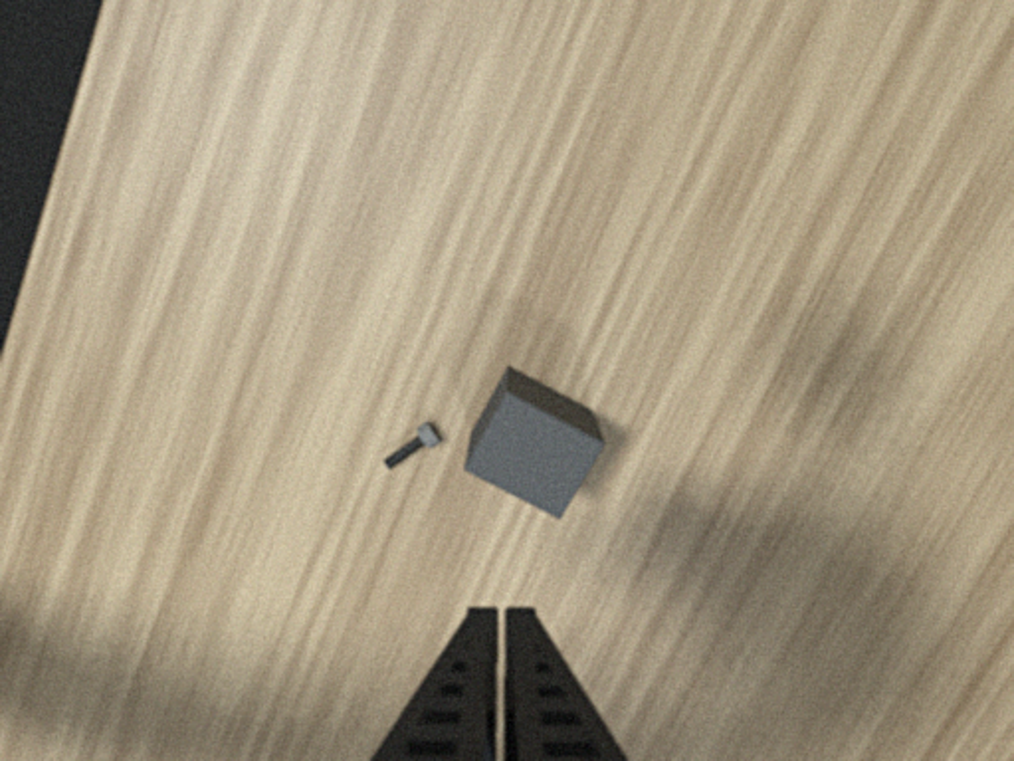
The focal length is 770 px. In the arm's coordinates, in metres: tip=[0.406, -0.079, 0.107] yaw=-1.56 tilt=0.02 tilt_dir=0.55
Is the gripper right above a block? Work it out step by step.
Block: at (533, 442)
Where the gripper would land: (507, 442)
Gap right in the image ≈ 0.010 m
Gap up in the image ≈ 0.000 m
Image right, in the arm's axes = (cos(yaw), sin(yaw)) = (cos(-1.56), sin(-1.56)) = (0.011, -1.000)
Image up, in the arm's axes = (-sin(yaw), cos(yaw)) = (1.000, 0.011)
Move = gap right · image right + gap up · image up = 0.010 · (0.011, -1.000) + 0.000 · (1.000, 0.011) = (0.000, -0.010) m
New position = tip + move = (0.406, -0.079) + (0.000, -0.010) = (0.406, -0.089) m
Length of the move = √(0.000² + (-0.010)²) = 0.010 m
Lined up (within 0.02 m)? 0.010 < 0.02, so yes
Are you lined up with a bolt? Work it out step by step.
Bolt: at (414, 444)
Where the gripper would land: (507, 442)
Gap right in the image ≈ -0.041 m
Gap up in the image ≈ -0.015 m
Image right, in the arm's axes = (cos(yaw), sin(yaw)) = (cos(-1.56), sin(-1.56)) = (0.011, -1.000)
Image up, in the arm's axes = (-sin(yaw), cos(yaw)) = (1.000, 0.011)
Move = gap right · image right + gap up · image up = -0.041 · (0.011, -1.000) + (-0.015) · (1.000, 0.011) = (-0.015, 0.041) m
New position = tip + move = (0.406, -0.079) + (-0.015, 0.041) = (0.391, -0.038) m
Length of the move = √((-0.015)² + 0.041²) = 0.044 m
Lined up (within 0.02 m)? 0.044 ≥ 0.02, so no
